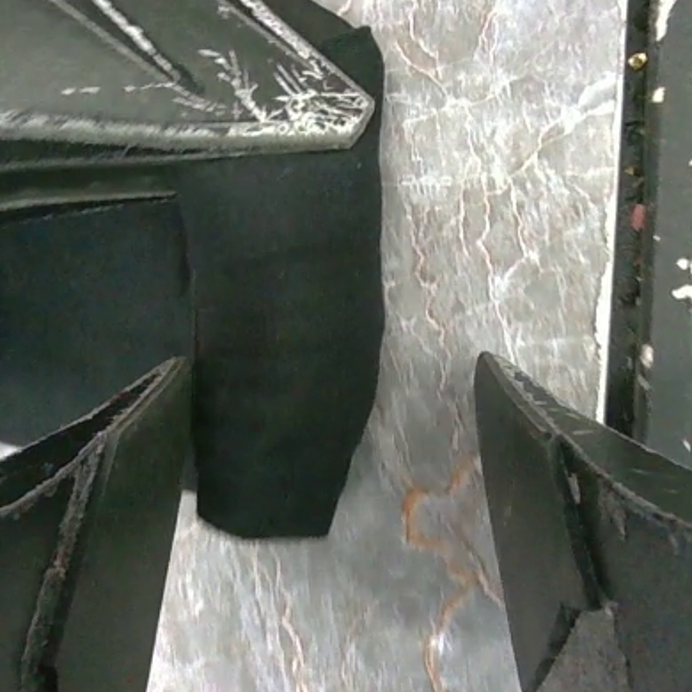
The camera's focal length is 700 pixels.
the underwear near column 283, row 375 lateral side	left
